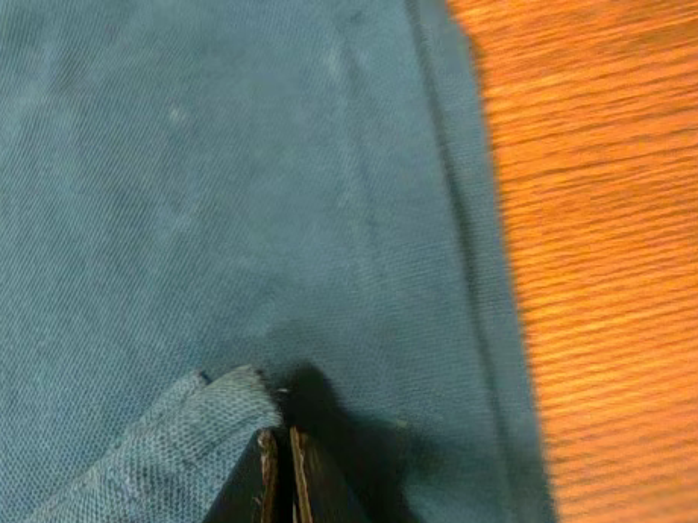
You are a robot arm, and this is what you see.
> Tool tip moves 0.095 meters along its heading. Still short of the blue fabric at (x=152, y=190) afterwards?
No.
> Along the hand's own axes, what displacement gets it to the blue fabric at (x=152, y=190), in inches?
1.5 to the left / 1.5 up / 2.1 forward
